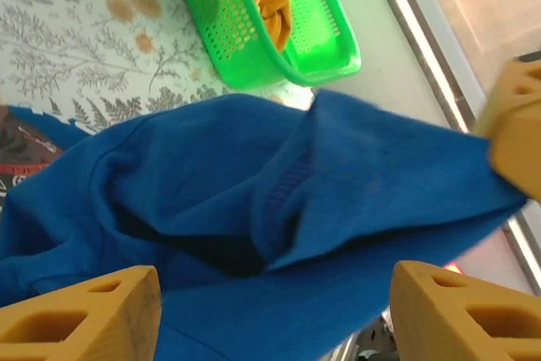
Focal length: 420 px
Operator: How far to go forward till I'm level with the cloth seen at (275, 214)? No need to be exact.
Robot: 0.03 metres from the fingertips.
